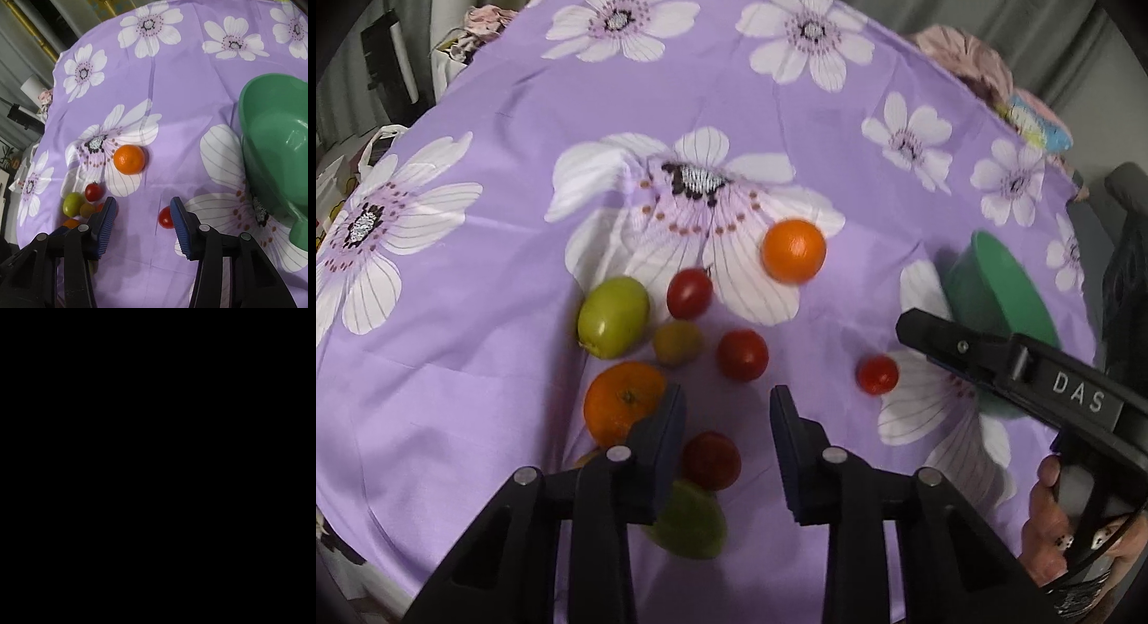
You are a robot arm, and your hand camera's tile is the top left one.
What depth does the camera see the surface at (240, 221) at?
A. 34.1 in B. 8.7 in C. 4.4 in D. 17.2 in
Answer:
C
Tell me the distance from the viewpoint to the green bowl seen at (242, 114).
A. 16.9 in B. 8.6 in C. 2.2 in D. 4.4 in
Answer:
D
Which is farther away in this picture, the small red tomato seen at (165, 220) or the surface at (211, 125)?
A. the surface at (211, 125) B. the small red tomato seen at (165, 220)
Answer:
A
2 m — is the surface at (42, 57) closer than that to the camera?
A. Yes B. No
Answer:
A
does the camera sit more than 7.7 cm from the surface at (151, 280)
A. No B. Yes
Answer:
B
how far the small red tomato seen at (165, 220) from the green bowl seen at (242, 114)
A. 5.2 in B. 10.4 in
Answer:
A
